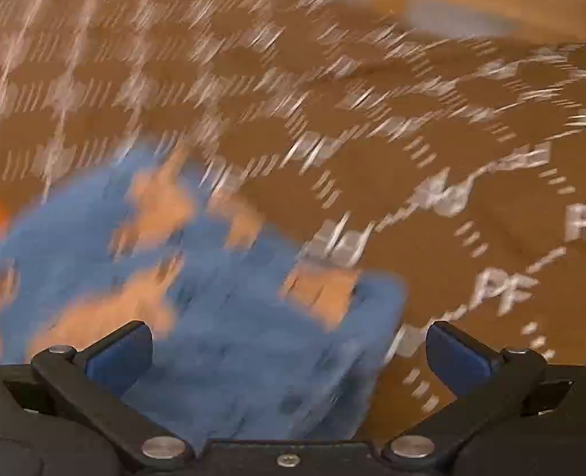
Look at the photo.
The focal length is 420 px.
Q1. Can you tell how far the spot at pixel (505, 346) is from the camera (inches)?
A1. Somewhere near 7.5 in.

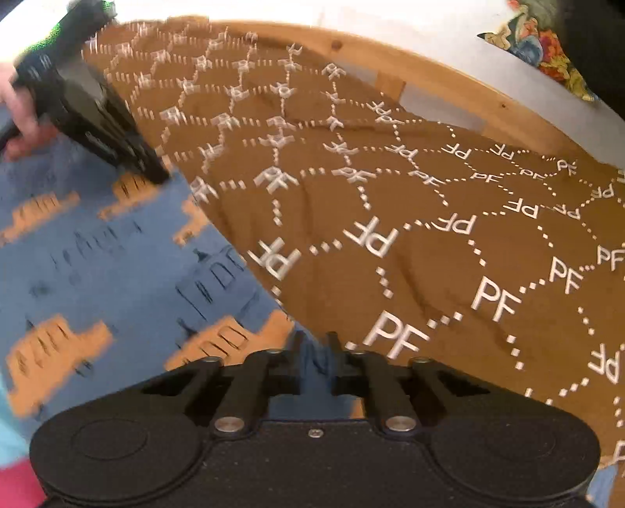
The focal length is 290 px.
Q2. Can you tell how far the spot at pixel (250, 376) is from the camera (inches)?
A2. Somewhere near 3.1 in.

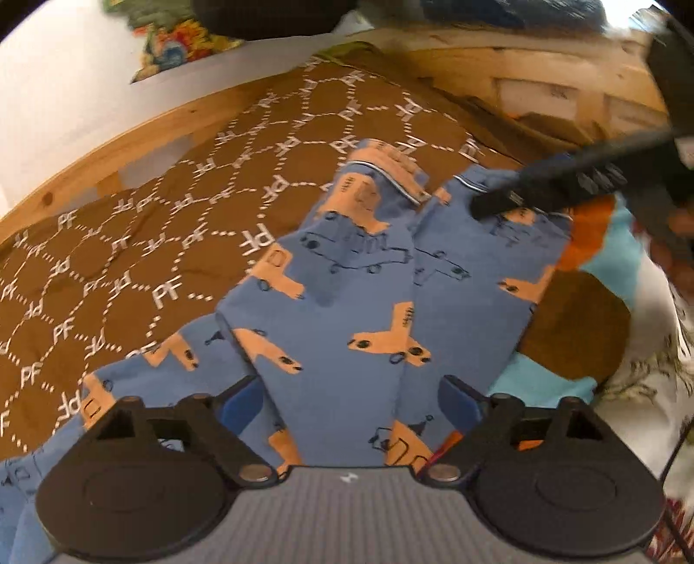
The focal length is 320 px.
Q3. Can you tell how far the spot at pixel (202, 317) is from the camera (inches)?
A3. Somewhere near 8.4 in.

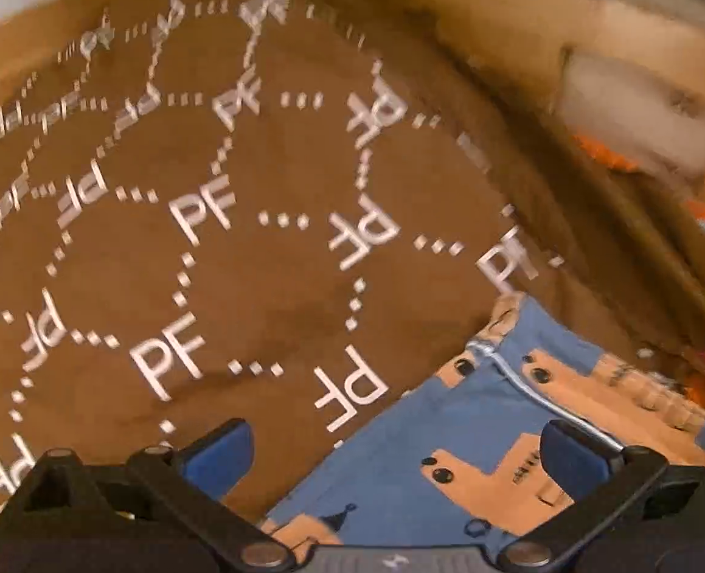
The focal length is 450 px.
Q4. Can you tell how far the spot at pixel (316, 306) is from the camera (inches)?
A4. Somewhere near 7.8 in.

